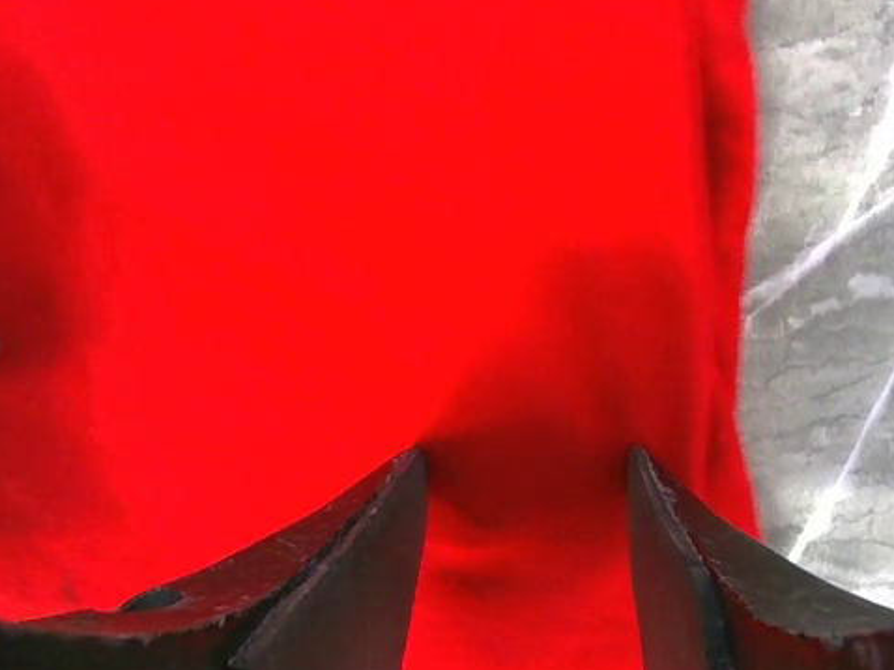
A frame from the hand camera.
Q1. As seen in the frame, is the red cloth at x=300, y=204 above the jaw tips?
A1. yes

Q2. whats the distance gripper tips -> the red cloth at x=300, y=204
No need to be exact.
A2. about 7 cm

